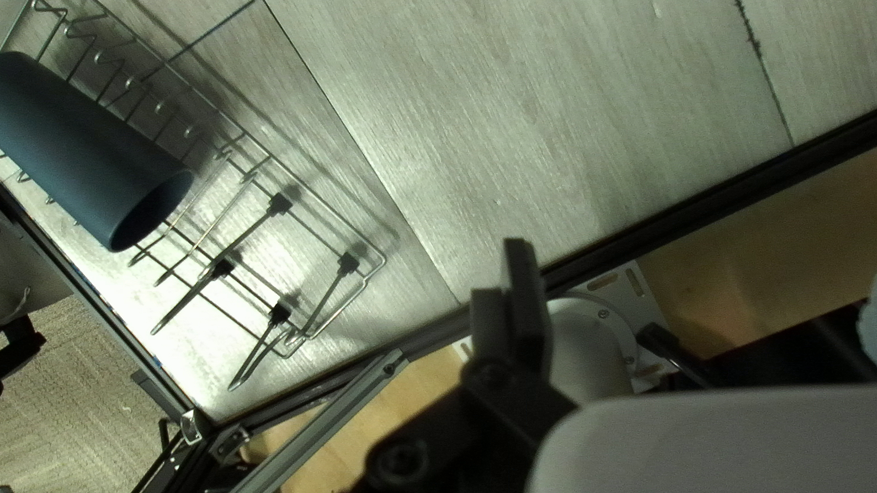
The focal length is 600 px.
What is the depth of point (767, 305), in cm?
53.0
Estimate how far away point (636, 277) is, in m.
0.525
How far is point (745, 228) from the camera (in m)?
0.500
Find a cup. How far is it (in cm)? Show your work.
Location: (72, 149)
Endpoints: (35, 181), (102, 107)
Apparent size = sqrt((102 - 35)**2 + (181 - 107)**2) = 100 px
Real size ~ 7.2 cm
Depth = focal length * real size / apparent size = 600 * 7.2 / 100 = 43.2 cm
